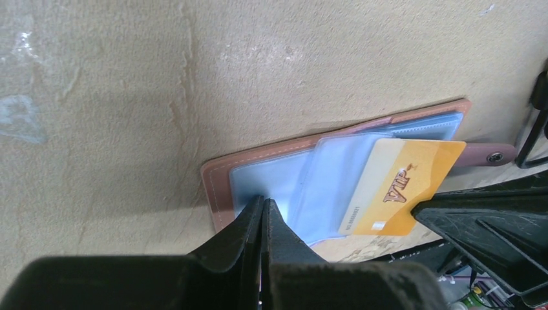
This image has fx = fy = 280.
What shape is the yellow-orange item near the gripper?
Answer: Flat rectangle
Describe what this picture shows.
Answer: A black gripper is next to an open wallet-like holder with a pale blue lining and a yellow-orange card, resting on a beige surface.
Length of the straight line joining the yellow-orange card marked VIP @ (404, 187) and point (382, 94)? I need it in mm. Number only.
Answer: 67
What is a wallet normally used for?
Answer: It is used for carrying cards and money.
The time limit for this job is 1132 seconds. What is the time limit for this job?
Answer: The time limit is 1132 seconds.
